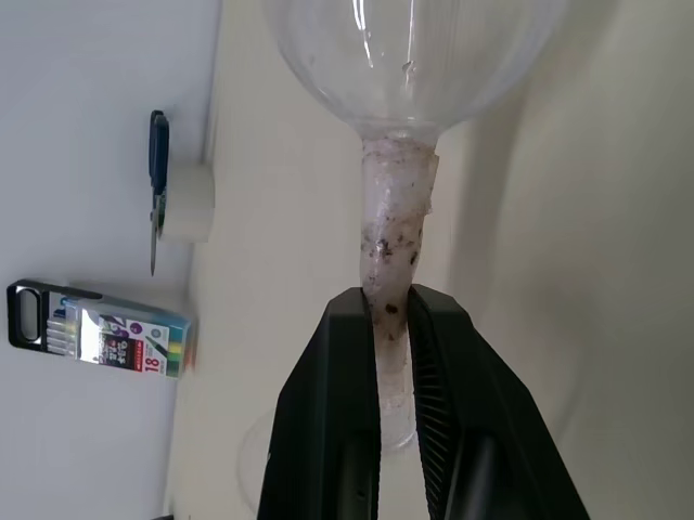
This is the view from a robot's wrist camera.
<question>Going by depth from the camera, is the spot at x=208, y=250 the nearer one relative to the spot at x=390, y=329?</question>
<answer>no</answer>
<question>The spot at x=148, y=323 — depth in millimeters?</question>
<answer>roughly 483 millimetres</answer>
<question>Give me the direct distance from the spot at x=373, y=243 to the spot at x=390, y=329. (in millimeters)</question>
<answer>roughly 20 millimetres</answer>
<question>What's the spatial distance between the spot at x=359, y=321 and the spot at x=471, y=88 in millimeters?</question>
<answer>roughly 57 millimetres</answer>
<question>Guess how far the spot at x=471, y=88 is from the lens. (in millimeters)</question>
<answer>roughly 92 millimetres</answer>
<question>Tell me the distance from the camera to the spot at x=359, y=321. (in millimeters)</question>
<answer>roughly 76 millimetres</answer>
